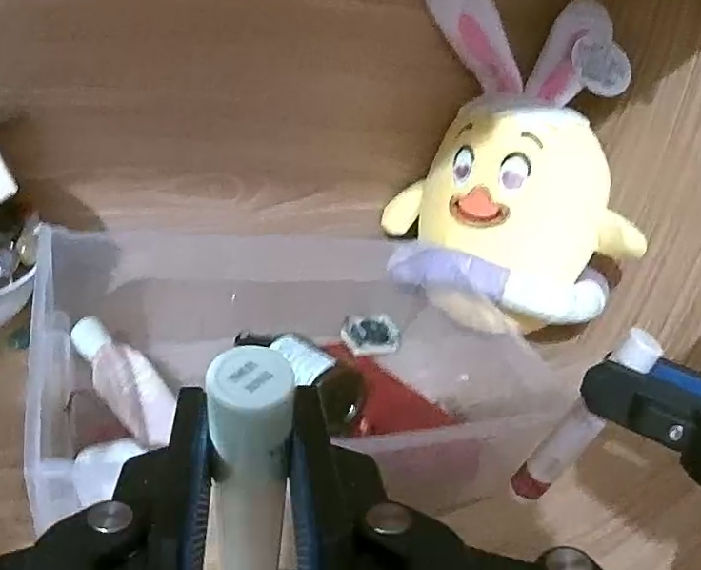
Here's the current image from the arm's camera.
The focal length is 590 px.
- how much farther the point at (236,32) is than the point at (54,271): 5.9 centimetres.
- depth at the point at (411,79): 44.1 centimetres.
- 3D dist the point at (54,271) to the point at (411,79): 30.2 centimetres.
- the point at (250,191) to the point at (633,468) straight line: 35.0 centimetres.
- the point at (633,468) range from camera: 37.0 centimetres.
